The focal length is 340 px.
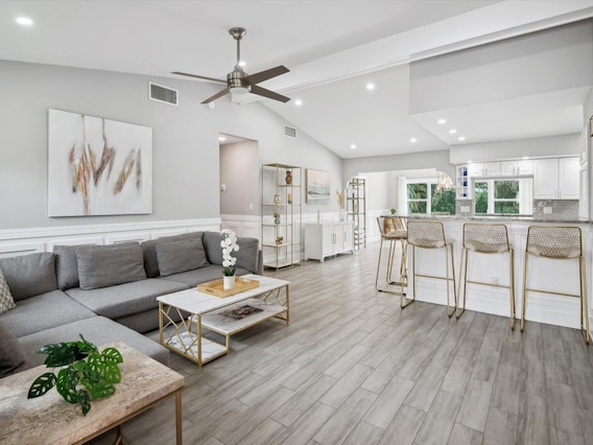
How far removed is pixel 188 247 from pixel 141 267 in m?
0.68

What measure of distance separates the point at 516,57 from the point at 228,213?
5.24 metres

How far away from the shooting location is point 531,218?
3.70m

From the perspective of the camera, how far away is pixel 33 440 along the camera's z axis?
3.70ft

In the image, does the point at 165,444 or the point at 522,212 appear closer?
the point at 165,444

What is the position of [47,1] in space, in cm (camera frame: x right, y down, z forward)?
(-185, -164, 247)

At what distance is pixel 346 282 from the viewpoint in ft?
17.9

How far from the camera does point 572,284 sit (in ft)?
11.5

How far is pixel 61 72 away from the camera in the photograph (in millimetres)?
3711

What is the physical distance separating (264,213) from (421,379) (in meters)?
4.74

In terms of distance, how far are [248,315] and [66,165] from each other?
2.70 metres

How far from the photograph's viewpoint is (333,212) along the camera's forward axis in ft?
28.9

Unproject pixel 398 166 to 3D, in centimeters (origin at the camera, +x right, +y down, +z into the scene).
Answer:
(254, -139, 846)

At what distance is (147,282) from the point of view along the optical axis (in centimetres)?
360

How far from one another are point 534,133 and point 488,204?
5.89 feet

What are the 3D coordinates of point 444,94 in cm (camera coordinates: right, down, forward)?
(178, -154, 410)

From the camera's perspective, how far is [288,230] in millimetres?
7318

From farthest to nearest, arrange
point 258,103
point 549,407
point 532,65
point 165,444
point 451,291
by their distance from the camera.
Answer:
point 258,103 → point 451,291 → point 532,65 → point 549,407 → point 165,444

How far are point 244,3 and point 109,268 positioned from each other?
9.33 feet

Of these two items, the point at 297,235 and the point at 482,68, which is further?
the point at 297,235

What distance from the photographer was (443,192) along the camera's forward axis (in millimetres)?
11030

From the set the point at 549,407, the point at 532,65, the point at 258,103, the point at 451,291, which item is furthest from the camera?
the point at 258,103

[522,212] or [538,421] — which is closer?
[538,421]
